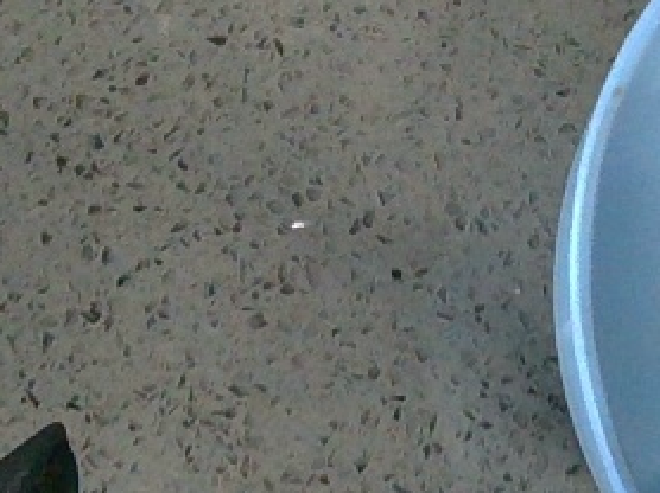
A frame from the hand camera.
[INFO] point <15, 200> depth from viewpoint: 17.0 cm
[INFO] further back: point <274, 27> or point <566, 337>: point <274, 27>
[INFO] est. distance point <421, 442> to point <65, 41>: 9.7 cm
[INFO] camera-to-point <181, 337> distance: 16.7 cm
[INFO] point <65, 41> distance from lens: 17.6 cm
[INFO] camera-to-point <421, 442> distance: 16.7 cm
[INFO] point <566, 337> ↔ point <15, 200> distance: 10.1 cm
